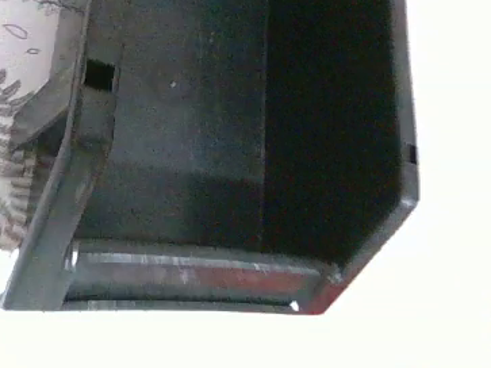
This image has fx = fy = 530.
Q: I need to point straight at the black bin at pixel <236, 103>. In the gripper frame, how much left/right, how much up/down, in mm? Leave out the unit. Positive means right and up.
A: 2, -27
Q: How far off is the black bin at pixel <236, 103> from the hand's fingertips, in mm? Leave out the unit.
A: 151
